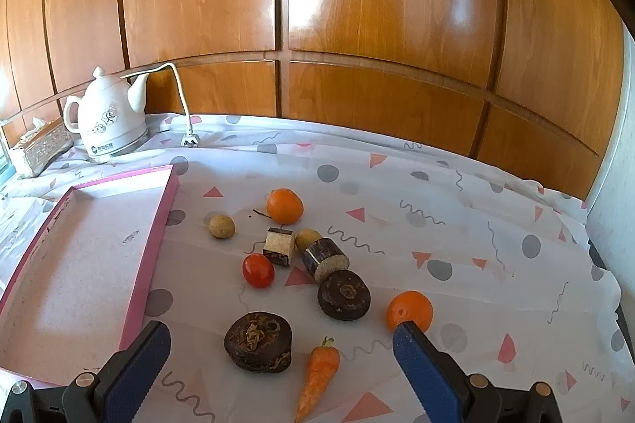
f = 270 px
Taking x to grow rightward, would the offset dx = x_centre - x_object for the patterned cloth at (493, 245) be negative or positive?
1) negative
2) positive
1
Using top-left origin pixel coordinates, which of the cherry tomato at (258, 271) or the small carrot at (324, 358) has the minimum vertical coordinate?
1) the small carrot
2) the cherry tomato
2
After a quarter turn to the left, which edge would the patterned cloth at (493, 245) be closer to, the top or bottom?
1) top
2) bottom
1
